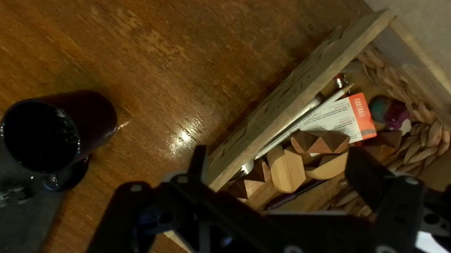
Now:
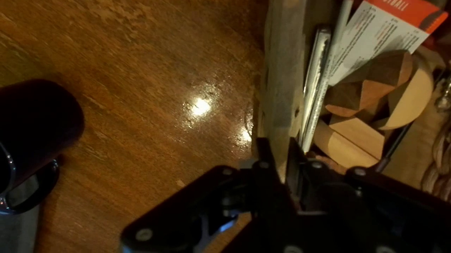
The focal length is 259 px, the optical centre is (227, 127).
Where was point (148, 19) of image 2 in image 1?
[181, 55]
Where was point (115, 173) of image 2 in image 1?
[132, 171]
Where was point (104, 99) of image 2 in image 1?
[137, 109]
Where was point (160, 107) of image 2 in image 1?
[179, 119]
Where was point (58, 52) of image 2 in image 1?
[108, 71]
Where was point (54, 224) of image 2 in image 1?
[67, 215]
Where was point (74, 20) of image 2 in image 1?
[127, 50]
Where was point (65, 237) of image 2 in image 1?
[74, 229]
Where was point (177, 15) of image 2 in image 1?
[201, 55]
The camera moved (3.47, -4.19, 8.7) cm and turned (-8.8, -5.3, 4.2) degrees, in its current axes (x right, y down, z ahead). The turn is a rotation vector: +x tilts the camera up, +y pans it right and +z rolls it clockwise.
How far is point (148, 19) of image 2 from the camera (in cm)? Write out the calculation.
In image 1: (181, 55)
Lens distortion: small
With the camera's turn undone = (181, 55) rotated by (8.8, 5.3, -4.2) degrees = (197, 14)
Shift in x = 197 - 148 = 49 px
Pixels from centre = 197 - 227 = -30 px
Depth = (focal length * move right - pixels from centre * move ahead) / shift = (259 * 3.47 - (-30) * 8.7) / 49 = (898.73 - (-261)) / 49 = 1159.73 / 49 = 23.7 cm
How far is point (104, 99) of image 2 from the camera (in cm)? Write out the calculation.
In image 1: (137, 109)
Lens distortion: small
With the camera's turn undone = (137, 109) rotated by (8.8, 5.3, -4.2) degrees = (159, 75)
Shift in x = 159 - 104 = 55 px
Pixels from centre = 159 - 227 = -68 px
Depth = (focal length * move right - pixels from centre * move ahead) / shift = (259 * 3.47 - (-68) * 8.7) / 55 = (898.73 - (-591.6)) / 55 = 1490.33 / 55 = 27.1 cm
